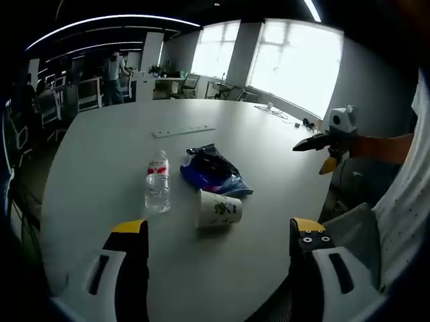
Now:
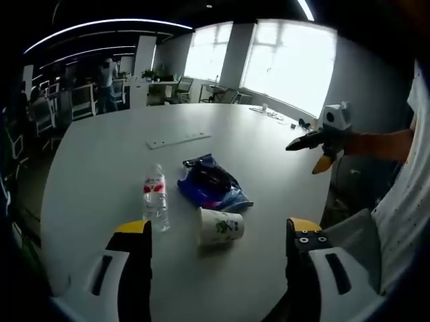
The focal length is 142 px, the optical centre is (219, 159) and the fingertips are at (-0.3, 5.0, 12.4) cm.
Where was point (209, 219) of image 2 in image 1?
[209, 200]
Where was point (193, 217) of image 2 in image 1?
[194, 199]
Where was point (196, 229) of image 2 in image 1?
[195, 210]
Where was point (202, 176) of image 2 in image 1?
[205, 163]
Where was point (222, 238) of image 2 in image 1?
[220, 220]
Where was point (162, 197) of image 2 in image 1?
[164, 178]
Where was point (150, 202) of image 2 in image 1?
[152, 185]
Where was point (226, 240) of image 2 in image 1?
[224, 223]
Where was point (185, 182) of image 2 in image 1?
[187, 167]
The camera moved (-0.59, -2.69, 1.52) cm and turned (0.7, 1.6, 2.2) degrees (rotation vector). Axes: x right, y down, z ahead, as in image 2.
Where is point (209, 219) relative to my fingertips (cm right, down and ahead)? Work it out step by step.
Same point in image 1: (209, 200)
Lens distortion: too large to triangulate
Estimated depth ≈ 22.6 cm
Right of the camera ≈ -1.6 cm
Down from the camera ≈ 10.2 cm
Offset = (right, down, depth) − fingertips = (-1.6, 10.2, 22.6) − (-0.3, 5.0, 12.4) = (-1.3, 5.2, 10.2) cm
Is that point where the fingertips would close? no
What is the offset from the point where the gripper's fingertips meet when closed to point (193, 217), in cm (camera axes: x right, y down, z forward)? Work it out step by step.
Same point in image 1: (194, 199)
Lens distortion: too large to triangulate
Estimated depth ≈ 28.9 cm
Right of the camera ≈ -5.6 cm
Down from the camera ≈ 12.7 cm
Offset = (right, down, depth) − fingertips = (-5.6, 12.7, 28.9) − (-0.3, 5.0, 12.4) = (-5.3, 7.7, 16.5) cm
Is that point where the fingertips would close? no
